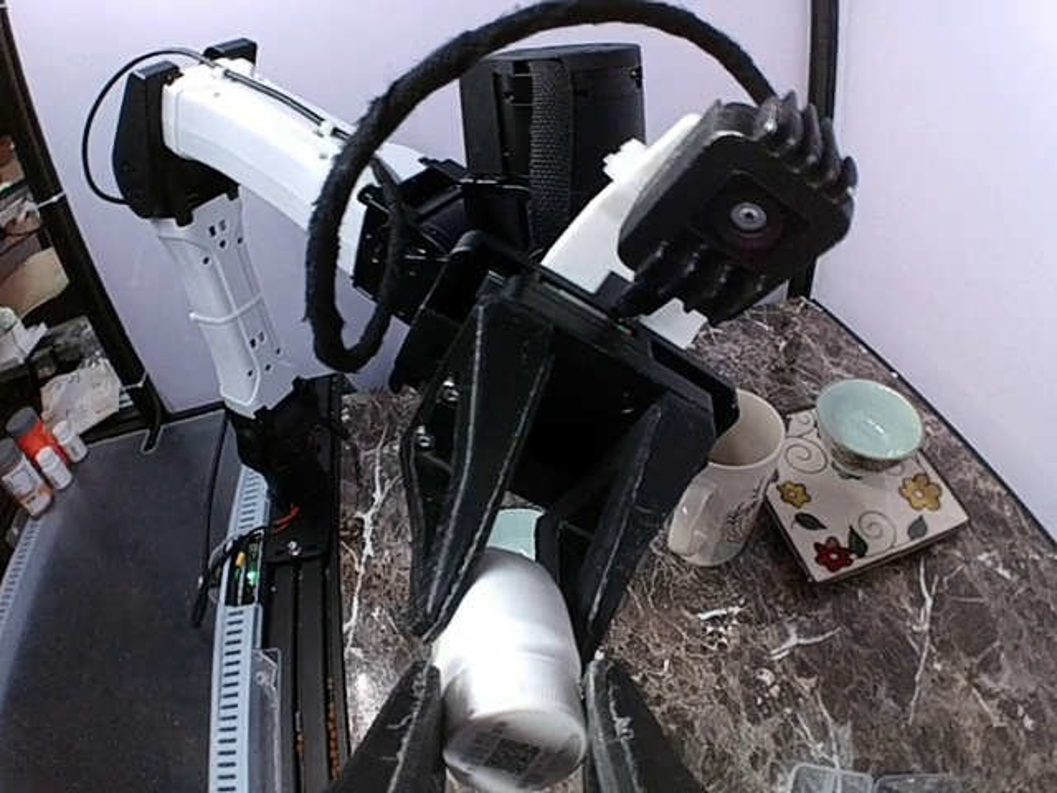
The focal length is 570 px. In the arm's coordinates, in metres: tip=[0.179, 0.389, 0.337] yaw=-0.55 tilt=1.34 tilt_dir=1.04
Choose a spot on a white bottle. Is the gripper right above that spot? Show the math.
White bottle: at (504, 656)
Spot straight below the gripper: (515, 685)
Error right in the image ≈ -0.001 m
Error up in the image ≈ 0.002 m
Image right, in the arm's axes = (cos(yaw), sin(yaw)) = (cos(-0.55), sin(-0.55)) = (0.853, -0.523)
Image up, in the arm's axes = (-sin(yaw), cos(yaw)) = (0.523, 0.853)
Move = error right * image right + error up * image up = -0.001 * (0.853, -0.523) + 0.002 * (0.523, 0.853) = (0.000, 0.002) m
Goal = tip + move = (0.179, 0.389) + (0.000, 0.002) = (0.179, 0.391) m
Length of the move = sqrt(0.000^2 + 0.002^2) = 0.002 m
Lined up (within 0.02 m)? 0.002 < 0.02, so yes
